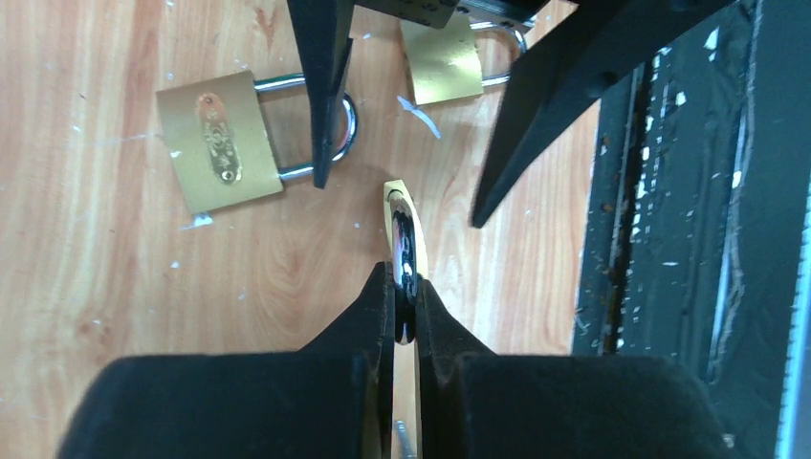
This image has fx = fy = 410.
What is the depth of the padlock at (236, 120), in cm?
21.3
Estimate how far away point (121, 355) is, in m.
0.224
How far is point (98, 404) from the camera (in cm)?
3.2
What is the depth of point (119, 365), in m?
0.035
